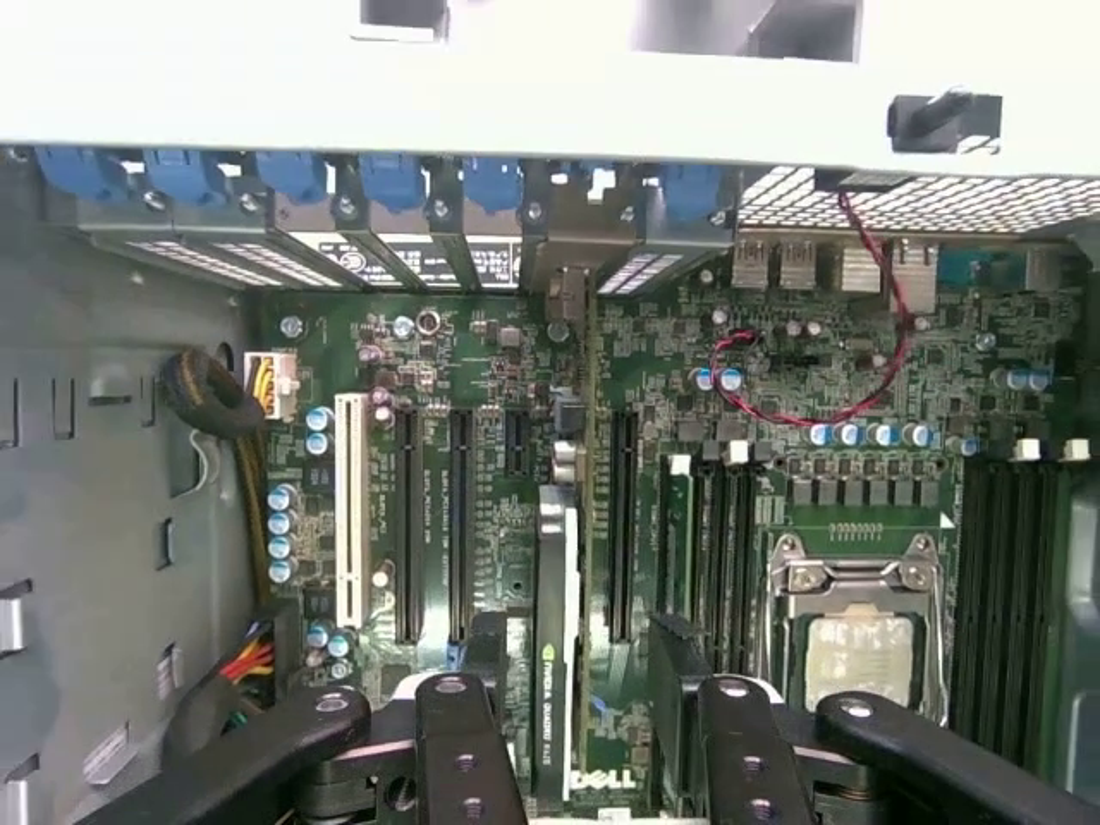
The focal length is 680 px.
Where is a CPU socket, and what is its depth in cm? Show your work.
Location: (855, 645)
Opposite edges: (763, 628), (944, 628)
Size in the image = 944 − 763 = 181 px
Physical size ≈ 7.4 cm
Distance = focal length × physical size / size in the image = 680 × 7.4 / 181 = 27.8 cm
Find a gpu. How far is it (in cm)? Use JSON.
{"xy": [556, 653], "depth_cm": 19.2}
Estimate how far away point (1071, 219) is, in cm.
20.8
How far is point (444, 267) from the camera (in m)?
0.205
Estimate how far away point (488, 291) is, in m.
0.254
